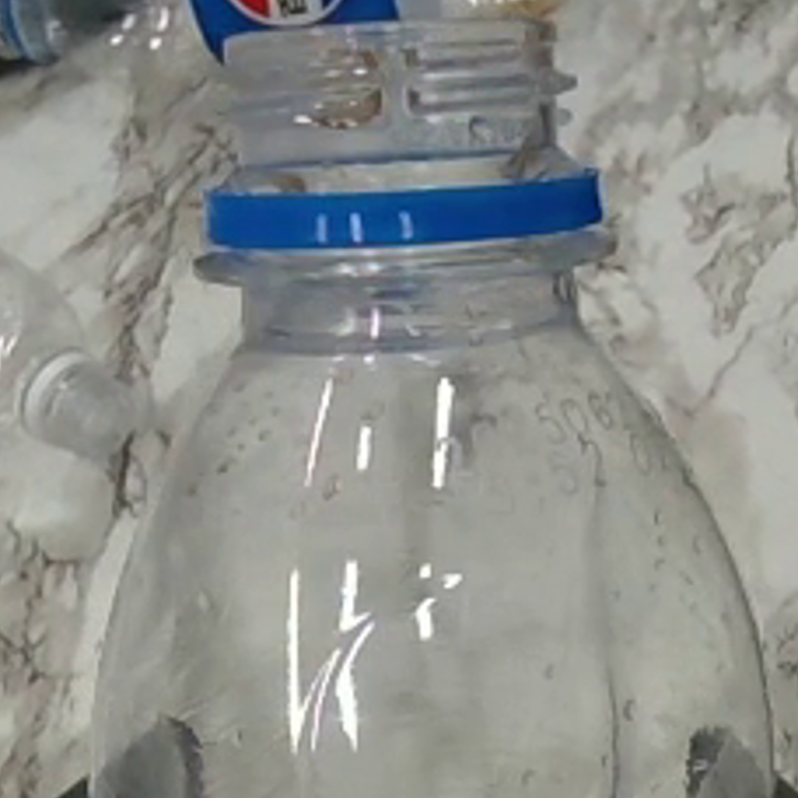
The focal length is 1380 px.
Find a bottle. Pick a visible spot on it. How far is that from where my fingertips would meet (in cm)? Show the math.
Where the fingertips would meet: at (447, 774), depth ≈ 14.9 cm
Bottle: at (432, 705), depth ≈ 9.7 cm
Forward = object depth - fingertip depth = 9.7 - 14.9 = -5.2 cm
Right of the fingertips ≈ 0.1 cm
Down from the fingertips ≈ -1.1 cm
Distance = √(forward² + right² + down²) = √((-5.2)² + 0.1² + (-1.1)²) = 5.3 cm
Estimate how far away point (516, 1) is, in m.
0.508
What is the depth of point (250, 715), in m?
0.099
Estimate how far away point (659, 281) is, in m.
0.449
